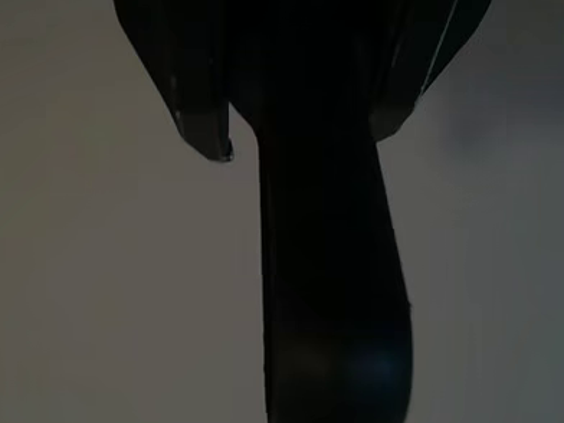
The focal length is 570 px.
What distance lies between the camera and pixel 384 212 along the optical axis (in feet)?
0.202

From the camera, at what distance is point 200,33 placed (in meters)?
0.067

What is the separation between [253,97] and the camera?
68 mm

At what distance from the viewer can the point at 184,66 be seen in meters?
0.071

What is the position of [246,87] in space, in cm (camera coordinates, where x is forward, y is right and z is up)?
(6.9, -0.4, 1.5)

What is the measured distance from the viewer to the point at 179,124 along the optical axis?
8.0cm

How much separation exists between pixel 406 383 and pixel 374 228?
0.016 metres

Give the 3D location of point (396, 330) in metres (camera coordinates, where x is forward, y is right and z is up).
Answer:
(0.056, 0.011, -0.011)

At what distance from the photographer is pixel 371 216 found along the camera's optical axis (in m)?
0.059

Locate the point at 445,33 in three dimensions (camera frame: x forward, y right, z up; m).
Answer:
(0.072, 0.020, 0.022)

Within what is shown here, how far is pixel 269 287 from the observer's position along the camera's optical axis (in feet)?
0.191

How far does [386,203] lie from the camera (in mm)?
64

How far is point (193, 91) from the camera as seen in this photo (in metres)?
0.073
